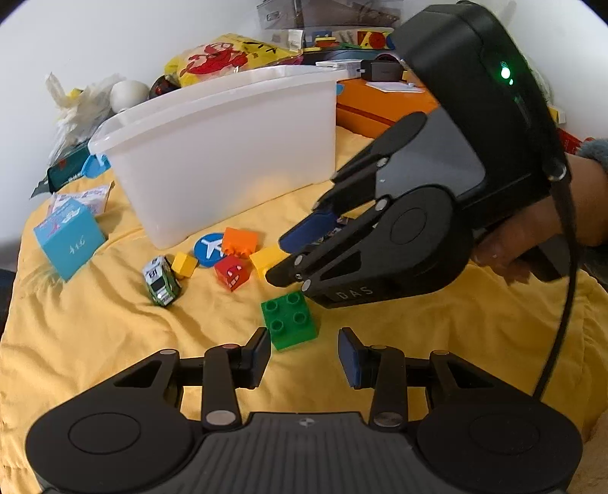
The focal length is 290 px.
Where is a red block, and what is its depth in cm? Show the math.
Location: (233, 272)
Opposite edges: (223, 258), (242, 284)
Size in pixels = √((242 - 223)² + (284 - 258)²) = 32 px
Actual size ≈ 2.7 cm
Distance = focal length × actual size / size in pixels = 290 × 2.7 / 32 = 24.5 cm
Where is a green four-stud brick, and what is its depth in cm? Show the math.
Location: (290, 319)
Opposite edges: (280, 296), (297, 344)
Size in pixels = √((297 - 280)² + (344 - 296)²) = 51 px
Actual size ≈ 3.5 cm
Distance = focal length × actual size / size in pixels = 290 × 3.5 / 51 = 19.9 cm
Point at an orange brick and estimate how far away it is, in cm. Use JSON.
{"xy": [240, 241], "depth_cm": 24.8}
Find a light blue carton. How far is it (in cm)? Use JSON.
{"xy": [70, 239], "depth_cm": 25.2}
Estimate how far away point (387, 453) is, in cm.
4.9
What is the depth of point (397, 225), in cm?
11.1
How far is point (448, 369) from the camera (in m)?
0.081
